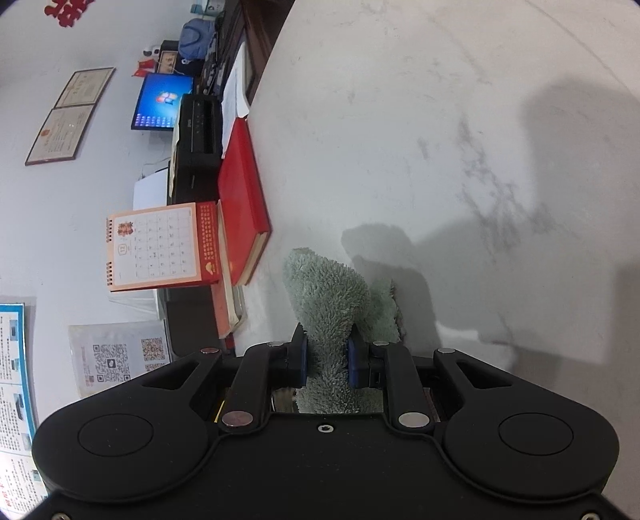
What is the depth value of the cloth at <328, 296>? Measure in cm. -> about 12.4cm
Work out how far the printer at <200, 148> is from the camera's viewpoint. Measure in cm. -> about 75.6cm
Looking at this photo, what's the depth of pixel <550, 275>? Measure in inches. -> about 4.0in
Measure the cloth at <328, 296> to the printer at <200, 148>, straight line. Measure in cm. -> about 80.1cm
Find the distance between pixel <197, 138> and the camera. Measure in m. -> about 0.768m
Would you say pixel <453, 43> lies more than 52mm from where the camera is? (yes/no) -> yes
